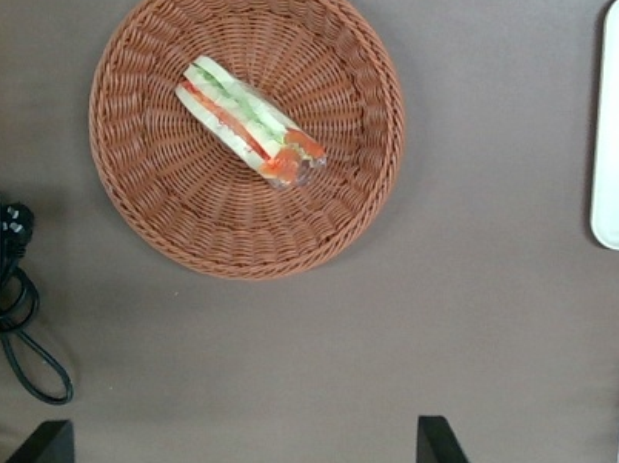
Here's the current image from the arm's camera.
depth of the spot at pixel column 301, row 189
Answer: 60.7 centimeters.
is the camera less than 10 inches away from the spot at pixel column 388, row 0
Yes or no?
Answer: No.
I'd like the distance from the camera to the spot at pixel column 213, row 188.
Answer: 60.9 centimeters.
